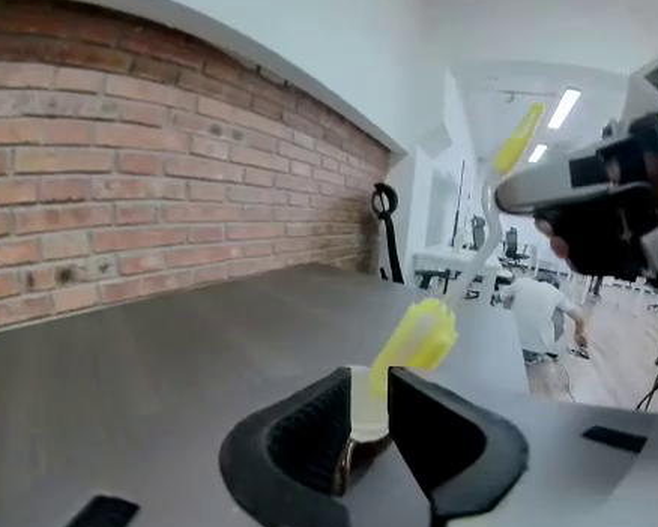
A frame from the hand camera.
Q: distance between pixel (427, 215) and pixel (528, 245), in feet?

about 14.6 ft

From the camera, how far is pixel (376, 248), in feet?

about 4.9 ft

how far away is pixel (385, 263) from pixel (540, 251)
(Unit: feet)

about 16.6 ft

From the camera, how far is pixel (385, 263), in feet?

about 4.8 ft

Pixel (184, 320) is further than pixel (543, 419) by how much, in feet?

about 0.8 ft

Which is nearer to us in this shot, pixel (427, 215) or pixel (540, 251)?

pixel (427, 215)

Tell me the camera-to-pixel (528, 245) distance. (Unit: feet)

about 13.2 ft

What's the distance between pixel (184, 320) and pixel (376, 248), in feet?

about 4.0 ft

